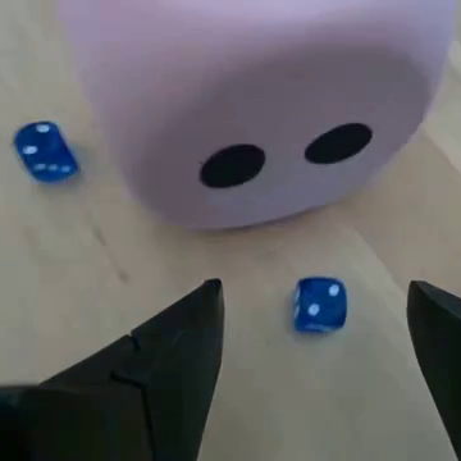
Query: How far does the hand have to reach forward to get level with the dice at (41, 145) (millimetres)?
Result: 34 millimetres
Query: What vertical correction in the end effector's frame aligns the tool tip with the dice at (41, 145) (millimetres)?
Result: 34 millimetres up
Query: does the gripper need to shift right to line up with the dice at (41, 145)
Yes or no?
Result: No
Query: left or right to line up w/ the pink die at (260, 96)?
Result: Left
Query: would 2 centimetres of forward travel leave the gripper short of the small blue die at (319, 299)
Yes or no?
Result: No
